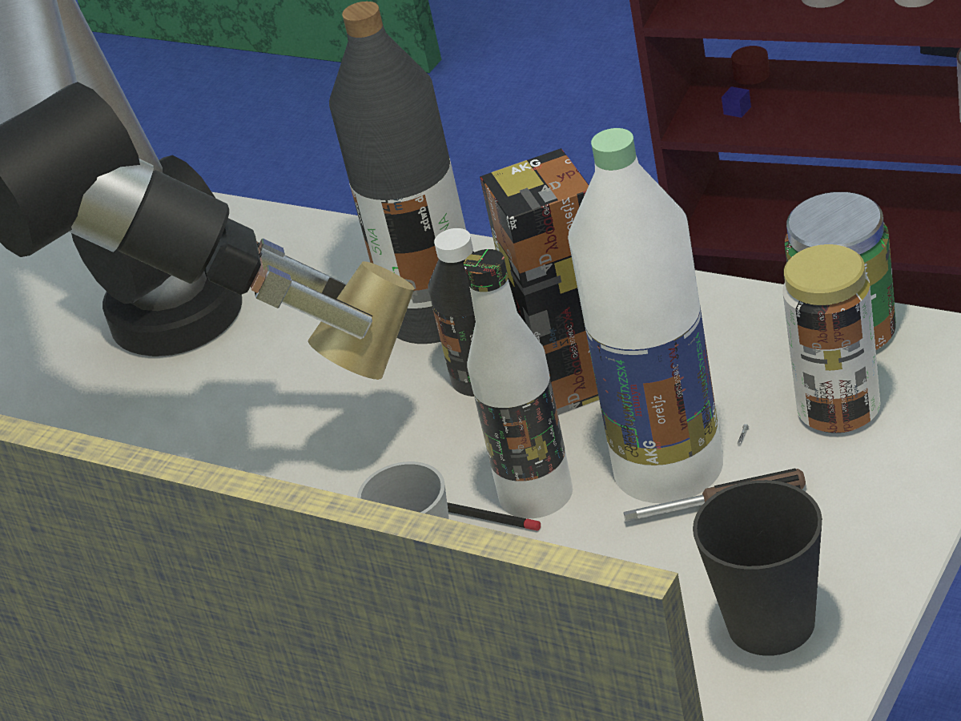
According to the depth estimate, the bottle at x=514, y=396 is 1.65 m from the camera.
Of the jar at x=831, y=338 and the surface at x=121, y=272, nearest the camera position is the jar at x=831, y=338.
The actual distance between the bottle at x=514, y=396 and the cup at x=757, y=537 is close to 0.21 m.
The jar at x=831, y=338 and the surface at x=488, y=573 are 0.58 m apart.
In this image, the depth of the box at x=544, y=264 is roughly 1.73 m.
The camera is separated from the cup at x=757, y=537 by 1.58 m.
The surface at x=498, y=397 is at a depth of 1.65 m.
